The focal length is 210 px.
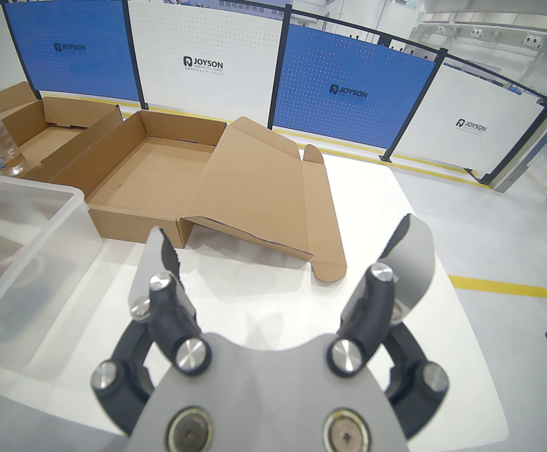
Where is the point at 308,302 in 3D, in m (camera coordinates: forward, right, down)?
(0.289, 0.050, 0.120)

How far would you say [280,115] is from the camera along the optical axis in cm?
226.8

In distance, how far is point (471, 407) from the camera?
22.2cm

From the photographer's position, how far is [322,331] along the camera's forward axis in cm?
26.5

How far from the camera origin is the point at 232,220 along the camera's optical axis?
0.992 feet

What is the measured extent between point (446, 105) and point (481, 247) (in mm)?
1435

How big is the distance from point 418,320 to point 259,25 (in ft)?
7.85

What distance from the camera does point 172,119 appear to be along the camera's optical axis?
479 millimetres

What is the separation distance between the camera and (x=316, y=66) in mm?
1915

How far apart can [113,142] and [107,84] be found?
8.854 ft

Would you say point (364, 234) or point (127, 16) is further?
point (127, 16)

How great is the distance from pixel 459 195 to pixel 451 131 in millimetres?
709

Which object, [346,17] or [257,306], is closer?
[257,306]

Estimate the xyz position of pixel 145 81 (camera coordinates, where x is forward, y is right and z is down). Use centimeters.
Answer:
(213.5, -139.1, -148.3)

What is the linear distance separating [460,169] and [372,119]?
4.643ft

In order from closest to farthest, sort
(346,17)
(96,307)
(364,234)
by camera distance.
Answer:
(96,307) → (364,234) → (346,17)

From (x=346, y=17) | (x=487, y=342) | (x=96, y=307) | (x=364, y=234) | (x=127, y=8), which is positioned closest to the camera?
(x=96, y=307)

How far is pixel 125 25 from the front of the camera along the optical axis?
1776mm

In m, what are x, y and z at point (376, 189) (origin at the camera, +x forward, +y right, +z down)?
(0.507, 0.257, -0.069)

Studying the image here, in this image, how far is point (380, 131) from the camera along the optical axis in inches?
88.85

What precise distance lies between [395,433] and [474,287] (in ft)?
5.89

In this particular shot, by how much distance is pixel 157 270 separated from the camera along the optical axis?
3.52 inches

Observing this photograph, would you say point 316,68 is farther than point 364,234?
Yes
